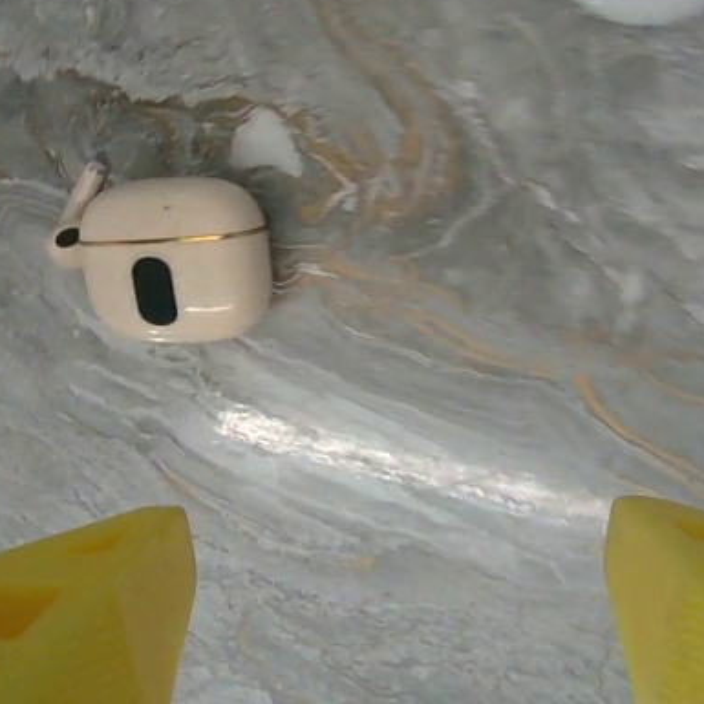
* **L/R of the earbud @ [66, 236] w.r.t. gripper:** Left.
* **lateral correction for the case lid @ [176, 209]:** 5.6 cm to the left.
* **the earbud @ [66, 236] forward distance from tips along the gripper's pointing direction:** 11.8 cm.
